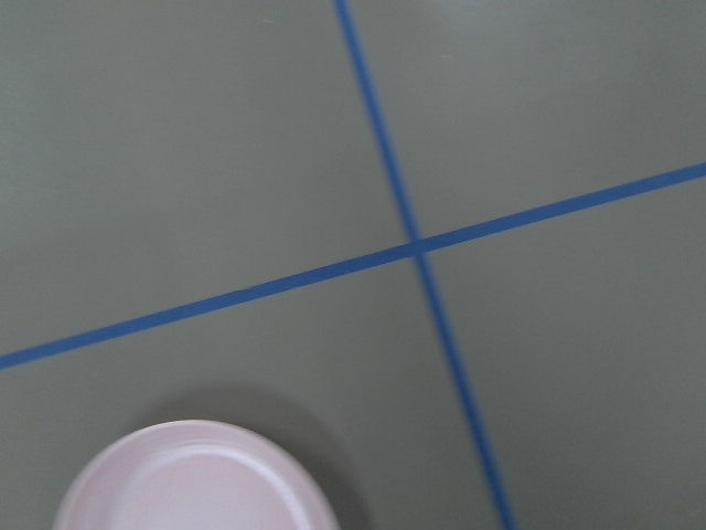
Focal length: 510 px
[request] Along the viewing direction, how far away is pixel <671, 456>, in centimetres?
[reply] Roughly 35.7 centimetres
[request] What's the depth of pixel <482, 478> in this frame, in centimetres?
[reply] Roughly 36.4 centimetres
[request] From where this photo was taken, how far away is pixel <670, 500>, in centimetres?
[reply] Roughly 35.4 centimetres
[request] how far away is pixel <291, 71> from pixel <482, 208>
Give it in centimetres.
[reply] Roughly 18.4 centimetres
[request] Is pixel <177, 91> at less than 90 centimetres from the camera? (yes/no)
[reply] Yes
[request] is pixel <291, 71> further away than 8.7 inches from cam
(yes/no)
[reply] Yes
